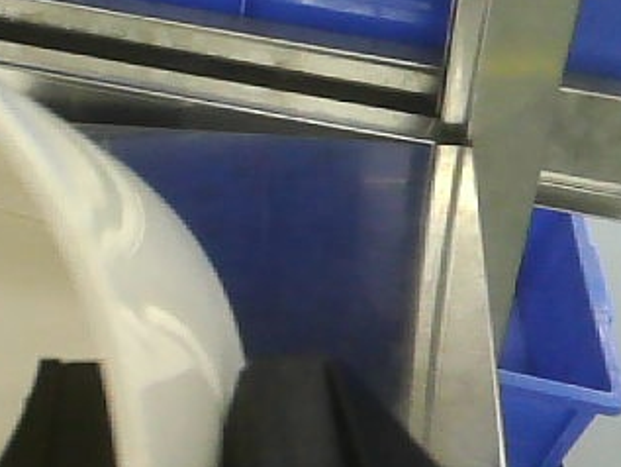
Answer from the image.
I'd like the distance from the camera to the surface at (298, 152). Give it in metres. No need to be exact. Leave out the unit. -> 0.58
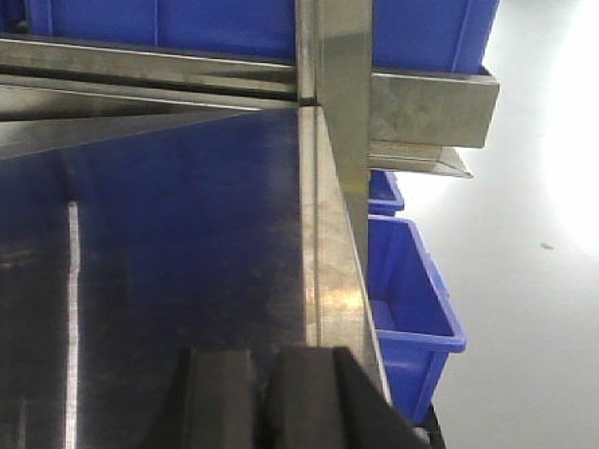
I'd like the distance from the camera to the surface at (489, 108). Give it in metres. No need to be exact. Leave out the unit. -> 0.62
